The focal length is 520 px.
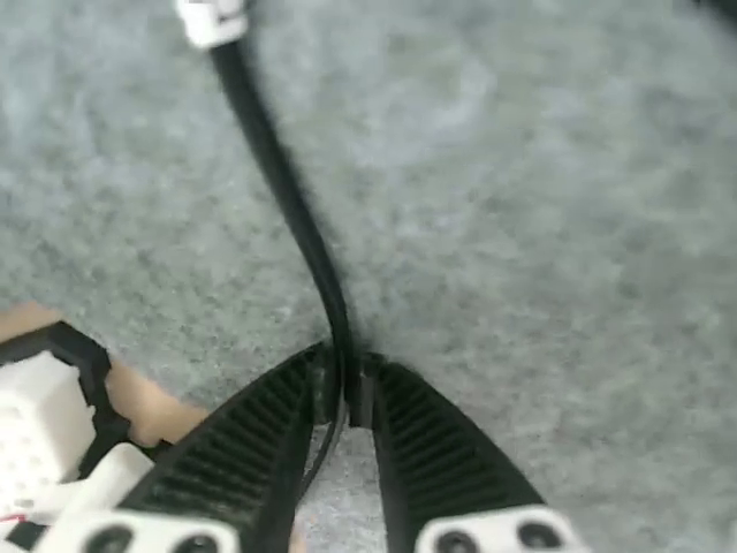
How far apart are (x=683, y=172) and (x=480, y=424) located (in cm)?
7.1

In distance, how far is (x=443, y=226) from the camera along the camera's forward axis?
0.102 m

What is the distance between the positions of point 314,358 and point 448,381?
0.104 ft

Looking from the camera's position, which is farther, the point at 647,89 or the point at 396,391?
the point at 396,391

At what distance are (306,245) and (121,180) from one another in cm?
4.1

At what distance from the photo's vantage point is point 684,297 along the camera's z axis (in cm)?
10.2

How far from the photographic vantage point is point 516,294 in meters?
0.107

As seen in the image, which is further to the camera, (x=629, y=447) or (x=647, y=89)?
(x=629, y=447)

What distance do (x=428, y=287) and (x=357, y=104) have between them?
0.131ft

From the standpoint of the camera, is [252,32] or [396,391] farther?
[396,391]

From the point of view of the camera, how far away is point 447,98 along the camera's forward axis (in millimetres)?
90

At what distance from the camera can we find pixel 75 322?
5.22 inches

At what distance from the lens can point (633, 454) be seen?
0.124 metres

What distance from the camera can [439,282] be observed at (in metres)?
0.109

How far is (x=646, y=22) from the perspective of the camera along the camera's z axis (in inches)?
3.11

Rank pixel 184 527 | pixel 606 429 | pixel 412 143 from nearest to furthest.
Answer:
pixel 184 527
pixel 412 143
pixel 606 429

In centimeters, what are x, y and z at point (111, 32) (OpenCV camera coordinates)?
(-4.5, -4.3, 9.4)

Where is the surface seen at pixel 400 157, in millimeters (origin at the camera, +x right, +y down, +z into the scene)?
(7, -21, 96)

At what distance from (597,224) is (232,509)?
8.0 cm

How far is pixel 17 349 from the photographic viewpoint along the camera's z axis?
0.446 ft

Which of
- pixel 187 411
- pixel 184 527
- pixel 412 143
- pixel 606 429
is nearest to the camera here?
pixel 184 527

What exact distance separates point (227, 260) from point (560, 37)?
3.07 inches

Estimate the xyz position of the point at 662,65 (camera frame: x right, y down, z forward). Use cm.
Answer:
(4.7, -3.2, 8.2)
